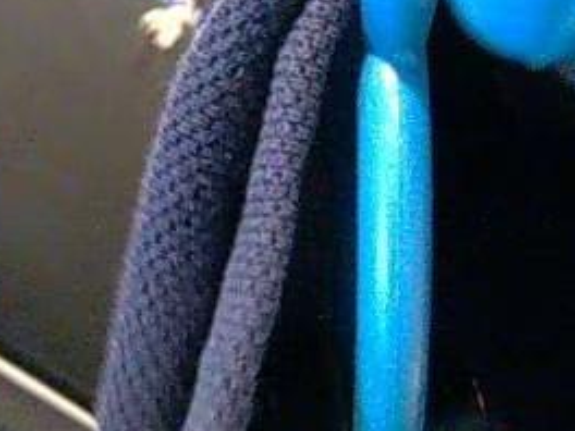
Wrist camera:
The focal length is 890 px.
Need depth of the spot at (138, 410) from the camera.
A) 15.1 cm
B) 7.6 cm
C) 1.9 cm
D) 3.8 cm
B
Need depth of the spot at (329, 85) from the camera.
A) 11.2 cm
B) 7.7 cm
B
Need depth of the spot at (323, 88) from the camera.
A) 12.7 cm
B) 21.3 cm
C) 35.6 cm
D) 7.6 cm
D
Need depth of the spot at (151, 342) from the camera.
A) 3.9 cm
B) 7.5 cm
B
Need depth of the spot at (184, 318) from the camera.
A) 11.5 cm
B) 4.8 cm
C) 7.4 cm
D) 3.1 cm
C
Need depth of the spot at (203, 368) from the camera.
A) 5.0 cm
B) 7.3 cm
B
